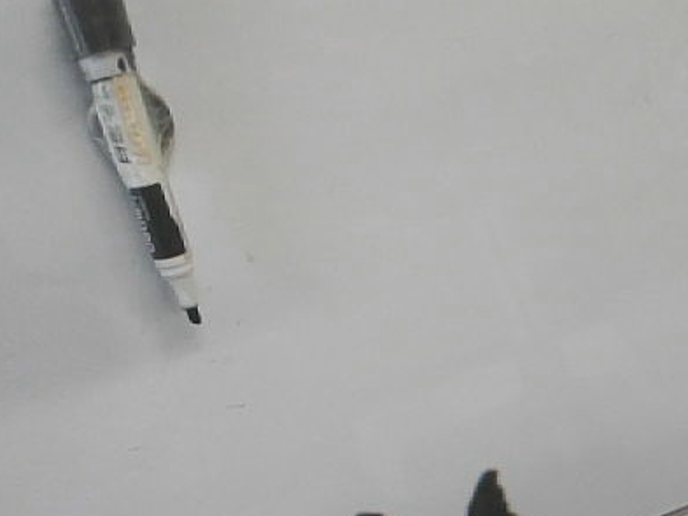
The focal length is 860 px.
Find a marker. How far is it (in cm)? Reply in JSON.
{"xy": [114, 109], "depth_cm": 30.5}
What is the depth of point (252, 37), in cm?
33.1
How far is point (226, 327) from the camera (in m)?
0.376
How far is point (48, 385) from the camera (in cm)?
36.3
